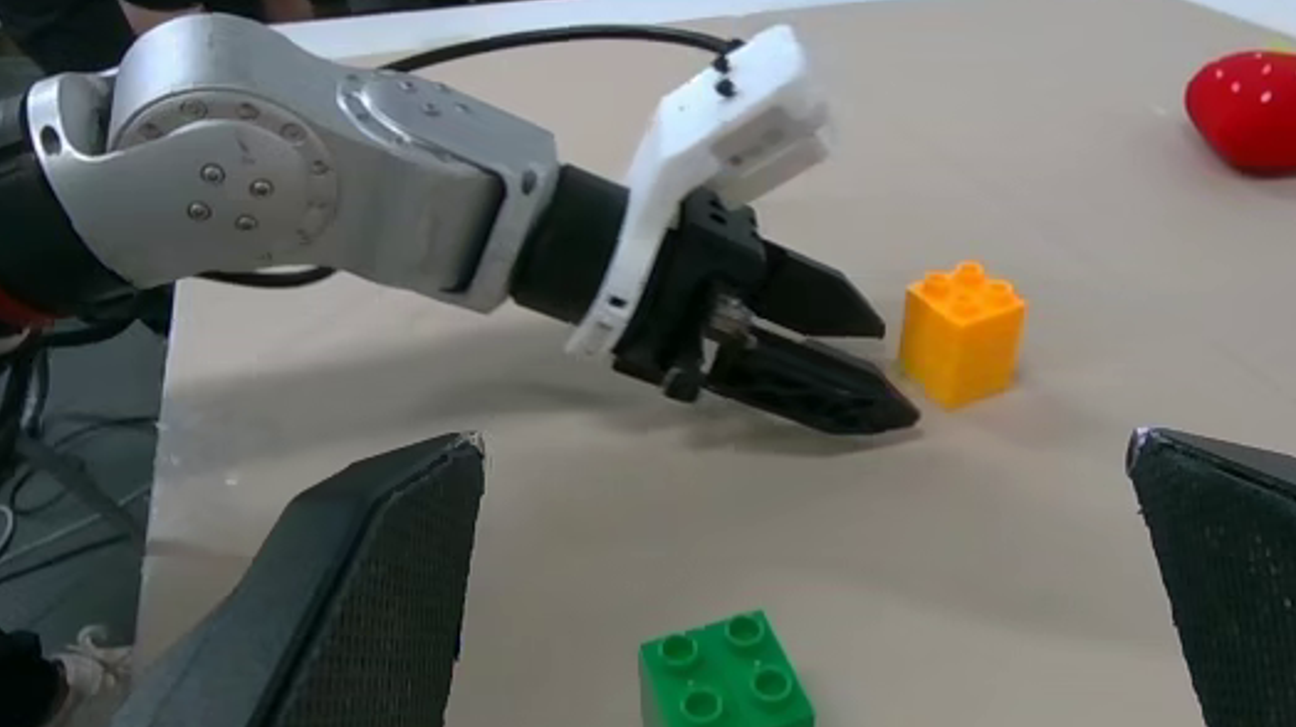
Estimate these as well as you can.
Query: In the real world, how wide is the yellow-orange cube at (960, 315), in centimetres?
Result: I'd put it at 4.0 cm.
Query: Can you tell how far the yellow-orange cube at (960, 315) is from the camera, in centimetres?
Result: Looks like 32.7 cm.
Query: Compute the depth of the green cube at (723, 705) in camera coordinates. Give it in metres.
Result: Depth: 0.198 m.
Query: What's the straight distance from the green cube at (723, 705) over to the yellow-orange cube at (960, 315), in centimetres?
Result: Best guess: 17.4 cm.
